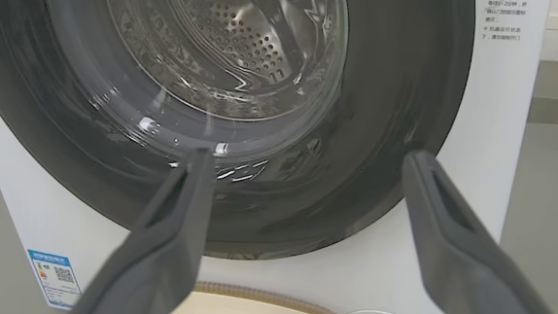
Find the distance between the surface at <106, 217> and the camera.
Approx. 52.7 cm.

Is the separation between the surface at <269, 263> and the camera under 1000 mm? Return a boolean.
True

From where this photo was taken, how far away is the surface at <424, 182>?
Approx. 9.3 cm.

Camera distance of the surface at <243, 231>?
Approx. 48.0 cm.

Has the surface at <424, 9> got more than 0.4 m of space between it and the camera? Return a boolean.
False

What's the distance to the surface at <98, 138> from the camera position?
Approx. 49.9 cm.

